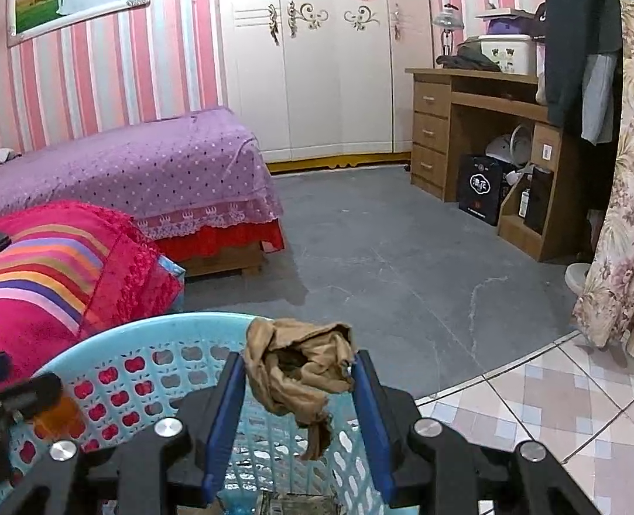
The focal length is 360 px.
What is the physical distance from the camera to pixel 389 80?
2.40m

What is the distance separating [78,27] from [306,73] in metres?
1.98

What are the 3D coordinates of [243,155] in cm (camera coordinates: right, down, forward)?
(-21.5, -30.3, 102.9)

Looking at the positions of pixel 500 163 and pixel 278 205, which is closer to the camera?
pixel 278 205

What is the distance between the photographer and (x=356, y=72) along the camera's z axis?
2322 mm

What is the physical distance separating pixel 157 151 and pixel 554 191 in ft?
4.63

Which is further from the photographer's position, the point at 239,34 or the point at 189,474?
the point at 239,34

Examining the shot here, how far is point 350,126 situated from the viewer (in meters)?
2.49

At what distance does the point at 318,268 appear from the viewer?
4.309 feet

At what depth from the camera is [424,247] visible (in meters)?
1.44

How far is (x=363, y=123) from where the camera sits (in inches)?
98.56

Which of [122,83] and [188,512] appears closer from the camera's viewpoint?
[188,512]

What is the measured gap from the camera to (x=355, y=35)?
220.0 centimetres

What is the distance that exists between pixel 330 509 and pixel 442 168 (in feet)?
6.22

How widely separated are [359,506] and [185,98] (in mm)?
3031

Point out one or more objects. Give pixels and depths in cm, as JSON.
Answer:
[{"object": "white wardrobe", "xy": [313, 58], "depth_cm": 220.2}, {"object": "striped pink blanket", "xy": [20, 292], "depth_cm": 27.4}, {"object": "wooden desk", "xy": [471, 116], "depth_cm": 169.6}, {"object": "purple-covered bed", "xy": [132, 169], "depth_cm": 95.3}]

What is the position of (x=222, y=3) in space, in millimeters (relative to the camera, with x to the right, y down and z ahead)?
(-588, -1661, 1868)

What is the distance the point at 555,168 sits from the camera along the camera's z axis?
1126 millimetres
